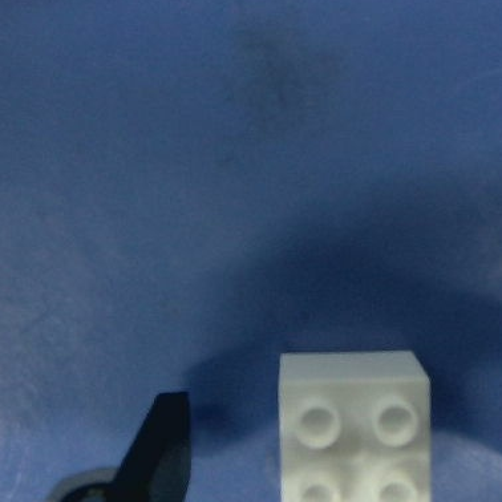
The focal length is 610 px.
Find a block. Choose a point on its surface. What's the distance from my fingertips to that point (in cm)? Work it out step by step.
Where the fingertips would meet: pixel (359, 406), depth ~ 16.0 cm
Block: pixel (353, 409), depth ~ 12.9 cm
Forward = object depth - fingertip depth = 12.9 - 16.0 = -3.1 cm
Right of the fingertips ~ -0.3 cm
Down from the fingertips ~ -1.1 cm
Straight-line distance = sqrt(forward**2 + right**2 + down**2) = sqrt((-3.1)**2 + (-0.3)**2 + (-1.1)**2) = 3.3 cm
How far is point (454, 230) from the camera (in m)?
0.15
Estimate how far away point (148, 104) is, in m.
0.14
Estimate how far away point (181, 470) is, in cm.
13.7
